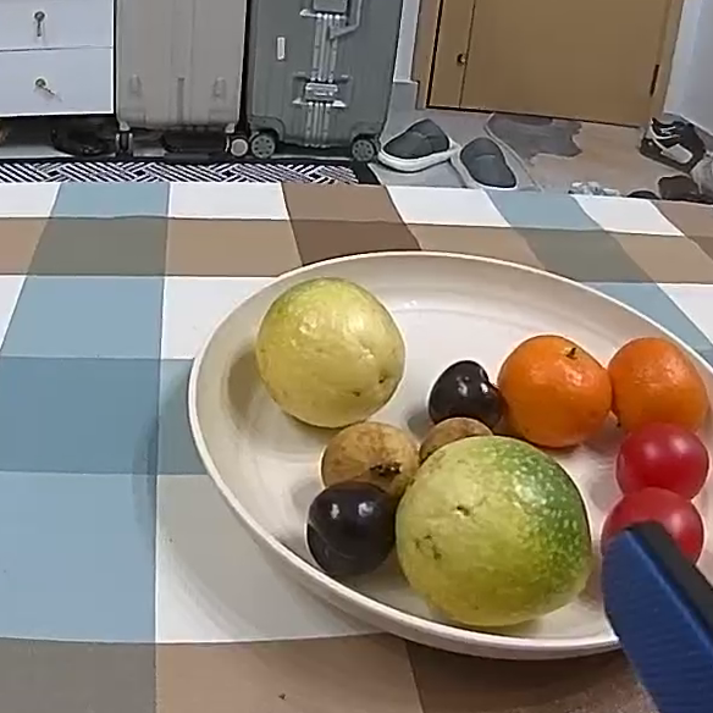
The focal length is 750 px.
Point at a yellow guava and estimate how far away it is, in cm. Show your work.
Location: (329, 349)
Endpoints: (273, 298), (382, 407)
Size in the image = √((382 - 273)² + (407 - 298)²) = 154 px
True size ≈ 5.3 cm
Depth = focal length · true size / size in the image = 750 · 5.3 / 154 = 25.8 cm
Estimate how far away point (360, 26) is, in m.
1.864
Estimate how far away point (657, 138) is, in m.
2.642
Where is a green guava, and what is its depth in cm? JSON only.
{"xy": [493, 532], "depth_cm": 17.4}
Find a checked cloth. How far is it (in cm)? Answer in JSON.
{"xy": [17, 392], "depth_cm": 27.8}
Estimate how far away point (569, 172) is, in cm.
229.4
